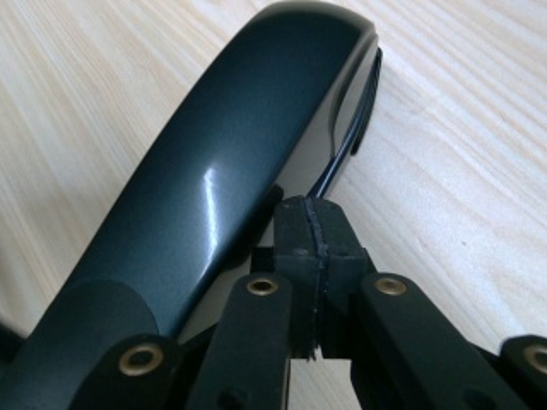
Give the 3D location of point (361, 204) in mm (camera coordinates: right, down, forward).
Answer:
(40, 0, 171)

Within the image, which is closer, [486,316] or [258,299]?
[258,299]

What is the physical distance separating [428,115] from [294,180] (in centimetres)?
11.1

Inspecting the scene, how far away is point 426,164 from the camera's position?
17.2 centimetres

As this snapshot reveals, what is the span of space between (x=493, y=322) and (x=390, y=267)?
44 mm

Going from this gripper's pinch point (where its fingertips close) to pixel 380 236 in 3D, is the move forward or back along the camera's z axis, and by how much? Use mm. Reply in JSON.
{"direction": "forward", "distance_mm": 53}

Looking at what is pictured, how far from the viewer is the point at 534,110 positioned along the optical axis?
6.81 inches

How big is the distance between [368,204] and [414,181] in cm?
2.4

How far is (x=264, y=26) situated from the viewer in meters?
0.117

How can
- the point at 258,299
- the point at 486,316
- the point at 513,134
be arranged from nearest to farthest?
1. the point at 258,299
2. the point at 486,316
3. the point at 513,134

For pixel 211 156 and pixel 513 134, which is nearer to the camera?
pixel 211 156

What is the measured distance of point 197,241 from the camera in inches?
3.88

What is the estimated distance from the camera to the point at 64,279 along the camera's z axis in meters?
0.179

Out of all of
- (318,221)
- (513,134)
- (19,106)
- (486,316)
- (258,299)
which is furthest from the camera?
(19,106)

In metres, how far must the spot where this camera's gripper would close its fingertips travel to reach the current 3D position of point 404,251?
0.071

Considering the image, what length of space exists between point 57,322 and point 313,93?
0.086m

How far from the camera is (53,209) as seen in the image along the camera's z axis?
0.628 ft

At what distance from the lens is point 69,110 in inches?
8.24

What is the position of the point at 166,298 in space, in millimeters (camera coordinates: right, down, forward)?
(-26, 23, 91)

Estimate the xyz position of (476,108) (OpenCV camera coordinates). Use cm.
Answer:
(9.7, -4.6, 17.7)

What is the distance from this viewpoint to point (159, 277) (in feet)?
0.317

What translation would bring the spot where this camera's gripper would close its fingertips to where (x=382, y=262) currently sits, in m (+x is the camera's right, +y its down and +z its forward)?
(0.039, 0.018, 0.049)

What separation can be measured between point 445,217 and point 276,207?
0.104 metres

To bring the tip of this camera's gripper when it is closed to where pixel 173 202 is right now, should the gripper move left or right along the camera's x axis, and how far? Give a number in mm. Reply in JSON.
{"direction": "left", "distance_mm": 35}

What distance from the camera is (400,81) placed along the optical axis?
0.187m

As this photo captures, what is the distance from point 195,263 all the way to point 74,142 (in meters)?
0.146

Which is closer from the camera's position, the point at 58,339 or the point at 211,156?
the point at 58,339
